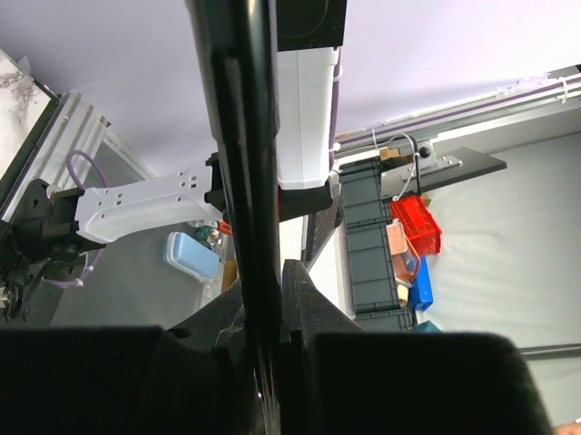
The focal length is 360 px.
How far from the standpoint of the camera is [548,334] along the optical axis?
7.172 ft

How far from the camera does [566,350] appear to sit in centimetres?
211.0

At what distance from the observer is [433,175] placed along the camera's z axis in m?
0.648

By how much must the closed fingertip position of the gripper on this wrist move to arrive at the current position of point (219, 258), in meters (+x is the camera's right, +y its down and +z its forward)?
(-0.192, 0.081, 0.810)

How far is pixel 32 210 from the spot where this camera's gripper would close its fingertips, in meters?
0.556

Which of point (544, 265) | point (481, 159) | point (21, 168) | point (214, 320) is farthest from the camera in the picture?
point (544, 265)

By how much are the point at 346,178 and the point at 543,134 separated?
1594mm

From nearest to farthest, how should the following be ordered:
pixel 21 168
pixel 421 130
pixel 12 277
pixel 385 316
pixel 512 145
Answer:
pixel 12 277
pixel 21 168
pixel 421 130
pixel 385 316
pixel 512 145

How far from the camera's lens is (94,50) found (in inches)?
23.56

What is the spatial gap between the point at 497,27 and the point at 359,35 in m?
0.216

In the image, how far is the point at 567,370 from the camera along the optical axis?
2072mm

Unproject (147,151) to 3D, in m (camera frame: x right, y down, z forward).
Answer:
(-0.331, -0.160, 0.806)

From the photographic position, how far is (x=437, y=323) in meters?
2.451

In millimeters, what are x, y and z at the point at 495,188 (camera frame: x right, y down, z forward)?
(1590, -260, 2773)

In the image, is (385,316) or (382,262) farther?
(382,262)

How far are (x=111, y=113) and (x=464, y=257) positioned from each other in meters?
2.537

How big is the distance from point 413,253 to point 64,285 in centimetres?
227.2

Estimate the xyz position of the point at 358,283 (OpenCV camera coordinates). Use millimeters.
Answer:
(437, 411, 2387)

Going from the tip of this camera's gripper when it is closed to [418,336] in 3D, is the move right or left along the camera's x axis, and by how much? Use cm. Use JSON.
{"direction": "right", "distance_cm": 1.8}

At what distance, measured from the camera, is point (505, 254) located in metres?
2.510

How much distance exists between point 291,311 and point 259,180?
38 mm

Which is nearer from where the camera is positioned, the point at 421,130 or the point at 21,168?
the point at 21,168

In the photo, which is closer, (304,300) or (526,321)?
(304,300)

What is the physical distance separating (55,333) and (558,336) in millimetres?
2790

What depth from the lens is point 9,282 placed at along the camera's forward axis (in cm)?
49.0

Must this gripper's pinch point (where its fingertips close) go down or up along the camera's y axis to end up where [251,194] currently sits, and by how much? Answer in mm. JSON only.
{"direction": "up", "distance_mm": 24}

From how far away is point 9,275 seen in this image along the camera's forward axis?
1.613 ft
